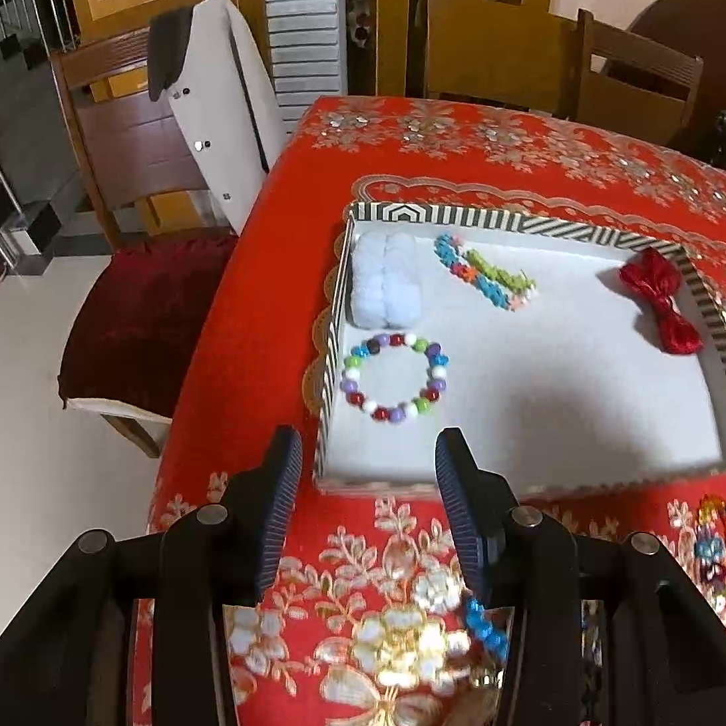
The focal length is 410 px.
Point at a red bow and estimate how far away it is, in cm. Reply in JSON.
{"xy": [650, 277], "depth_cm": 30.3}
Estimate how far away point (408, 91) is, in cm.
95.0
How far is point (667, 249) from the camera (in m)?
0.315
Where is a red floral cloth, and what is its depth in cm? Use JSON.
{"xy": [329, 692], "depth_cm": 16.1}
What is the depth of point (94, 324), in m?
0.695
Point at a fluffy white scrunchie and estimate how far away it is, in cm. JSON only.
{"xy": [388, 299], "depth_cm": 26.9}
